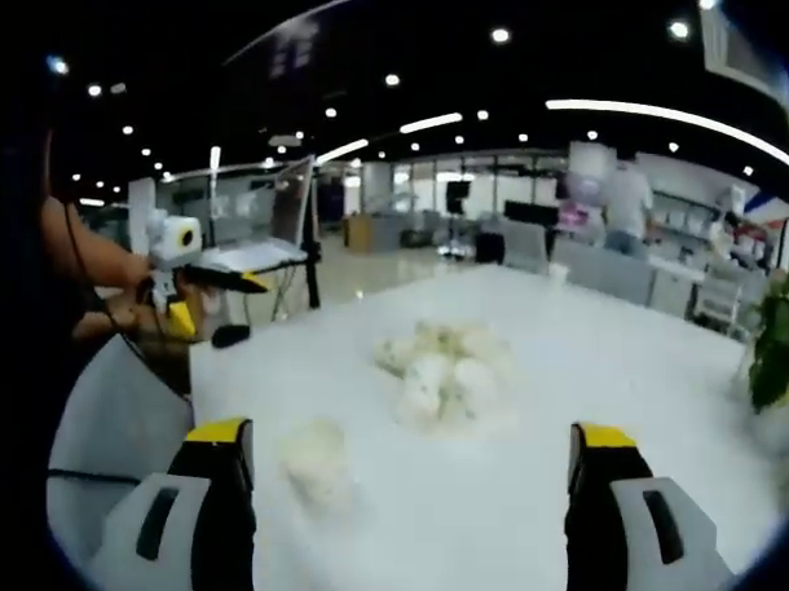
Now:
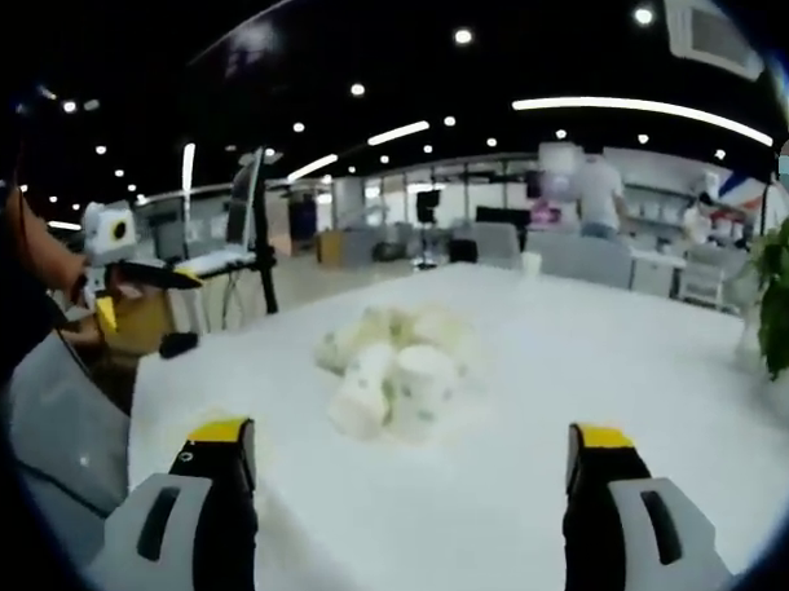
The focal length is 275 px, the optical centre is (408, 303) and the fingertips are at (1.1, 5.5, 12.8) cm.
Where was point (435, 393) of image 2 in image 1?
[480, 400]
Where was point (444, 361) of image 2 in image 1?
[489, 376]
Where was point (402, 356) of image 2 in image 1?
[457, 371]
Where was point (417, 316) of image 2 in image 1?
[462, 332]
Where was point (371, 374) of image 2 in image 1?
[430, 382]
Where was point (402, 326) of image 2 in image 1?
[449, 338]
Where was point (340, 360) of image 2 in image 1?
[398, 364]
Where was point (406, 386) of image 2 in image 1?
[459, 394]
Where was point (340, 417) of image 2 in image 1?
[403, 414]
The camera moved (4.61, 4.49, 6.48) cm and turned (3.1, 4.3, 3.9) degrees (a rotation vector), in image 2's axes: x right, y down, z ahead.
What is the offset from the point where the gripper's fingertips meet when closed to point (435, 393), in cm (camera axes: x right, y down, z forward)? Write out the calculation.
Same point in image 1: (480, 400)
Lens distortion: too large to triangulate
Depth by eye: about 22.7 cm
Right of the camera: about 2.3 cm
Down from the camera: about 7.7 cm
From the fingertips = (right, down, depth) - fingertips = (2.3, 7.7, 22.7) - (1.1, 5.5, 12.8) = (1.2, 2.2, 9.9) cm
Between the fingers? no
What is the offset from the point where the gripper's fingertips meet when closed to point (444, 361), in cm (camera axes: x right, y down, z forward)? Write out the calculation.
Same point in image 1: (489, 376)
Lens distortion: too large to triangulate
Depth by eye: about 24.7 cm
Right of the camera = (x - centre x) * depth / focal length = (444 - 408) * 24.7 / 275 = 3.2 cm
Down from the camera = (y - centre y) * depth / focal length = (361 - 303) * 24.7 / 275 = 5.2 cm
From the fingertips = (right, down, depth) - fingertips = (3.2, 5.2, 24.7) - (1.1, 5.5, 12.8) = (2.1, -0.3, 11.9) cm
Between the fingers? no
